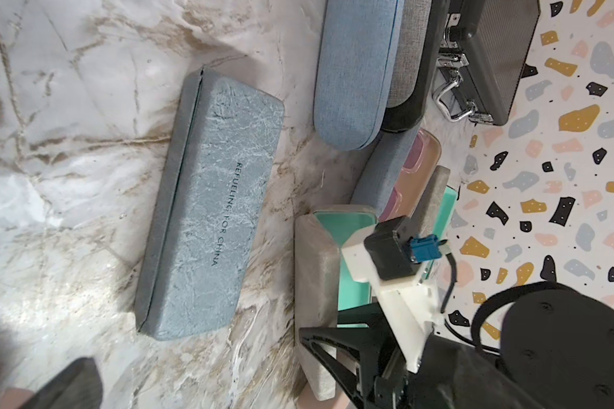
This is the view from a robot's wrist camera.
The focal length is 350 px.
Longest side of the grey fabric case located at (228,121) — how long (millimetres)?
~155 mm
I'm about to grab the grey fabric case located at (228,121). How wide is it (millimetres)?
~69 mm
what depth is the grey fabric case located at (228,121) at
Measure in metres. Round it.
~0.22 m
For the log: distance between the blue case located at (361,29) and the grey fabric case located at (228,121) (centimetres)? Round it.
~14 cm
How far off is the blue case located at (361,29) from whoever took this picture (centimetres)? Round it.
~28 cm
